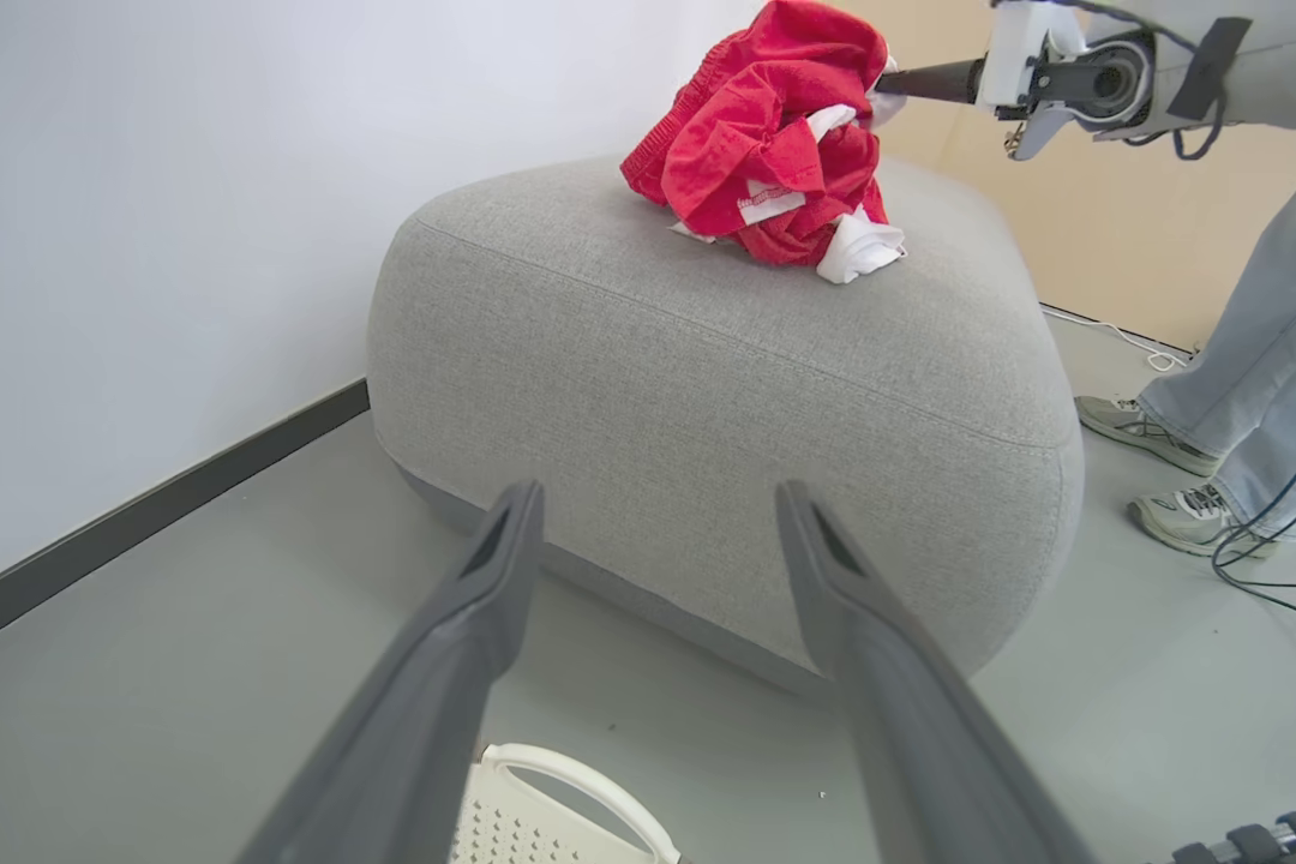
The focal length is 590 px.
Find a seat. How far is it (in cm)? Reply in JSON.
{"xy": [719, 396], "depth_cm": 36.3}
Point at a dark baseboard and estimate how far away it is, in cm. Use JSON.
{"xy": [133, 515], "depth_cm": 50.3}
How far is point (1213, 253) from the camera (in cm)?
150.6
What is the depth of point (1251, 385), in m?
0.91
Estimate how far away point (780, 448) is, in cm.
35.6
